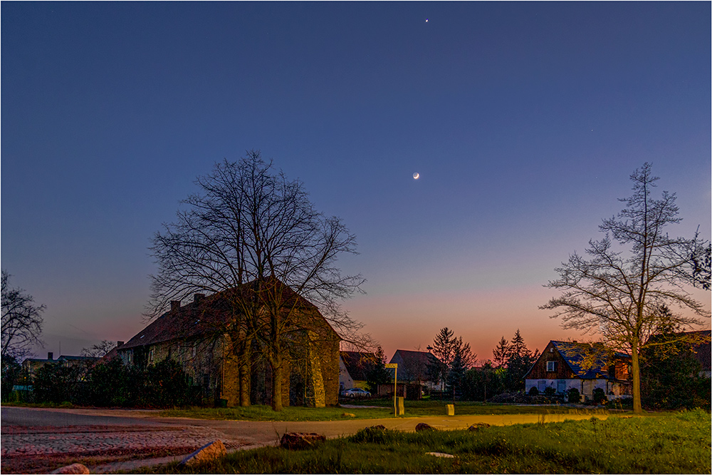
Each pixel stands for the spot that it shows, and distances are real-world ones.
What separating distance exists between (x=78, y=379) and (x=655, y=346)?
31213 millimetres

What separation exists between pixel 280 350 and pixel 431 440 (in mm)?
17105

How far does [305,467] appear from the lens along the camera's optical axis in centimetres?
890

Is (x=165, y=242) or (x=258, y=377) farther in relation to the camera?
(x=258, y=377)

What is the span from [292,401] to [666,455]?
28.5 metres

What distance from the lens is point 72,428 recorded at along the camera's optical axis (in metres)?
15.6

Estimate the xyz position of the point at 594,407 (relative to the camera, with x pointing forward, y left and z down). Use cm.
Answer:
(4044, -1816, 1291)

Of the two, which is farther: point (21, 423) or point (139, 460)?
point (21, 423)

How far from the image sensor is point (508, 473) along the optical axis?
865 centimetres

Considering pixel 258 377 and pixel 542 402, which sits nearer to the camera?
pixel 258 377

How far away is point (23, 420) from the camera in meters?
18.4

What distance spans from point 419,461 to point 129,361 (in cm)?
4621

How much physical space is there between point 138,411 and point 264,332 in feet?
23.8

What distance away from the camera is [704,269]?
2420cm

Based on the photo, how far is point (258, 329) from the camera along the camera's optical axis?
26.9 metres

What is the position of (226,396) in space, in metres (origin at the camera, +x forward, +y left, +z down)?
(34.25, 8.32, 10.25)

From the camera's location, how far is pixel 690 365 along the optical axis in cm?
3809

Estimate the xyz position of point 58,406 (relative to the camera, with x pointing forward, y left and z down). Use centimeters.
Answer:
(2789, 1562, 883)

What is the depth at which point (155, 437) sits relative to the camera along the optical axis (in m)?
13.9

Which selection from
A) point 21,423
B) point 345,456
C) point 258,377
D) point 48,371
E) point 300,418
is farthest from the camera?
point 258,377

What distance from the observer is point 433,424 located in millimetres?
21172

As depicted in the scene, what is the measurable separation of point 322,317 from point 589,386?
34972 millimetres

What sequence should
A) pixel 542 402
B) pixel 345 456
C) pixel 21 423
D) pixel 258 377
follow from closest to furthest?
pixel 345 456
pixel 21 423
pixel 258 377
pixel 542 402
